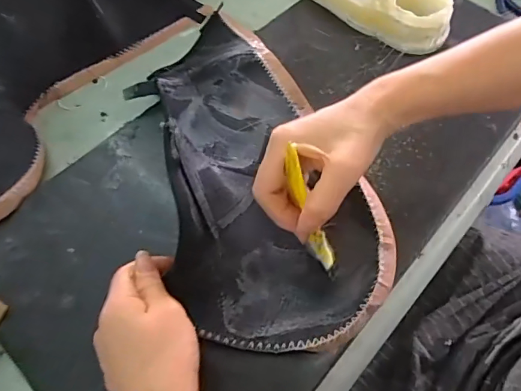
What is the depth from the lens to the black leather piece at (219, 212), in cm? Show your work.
Opposite edges: (150, 74), (344, 342)
Physical size across the view ≈ 30.4 cm
Size in pixels = √((344 − 150)² + (342 − 74)²) = 331 px
Focal length ≈ 440 px
Depth = focal length × physical size ÷ size in pixels = 440 × 30.4 ÷ 331 = 40.4 cm
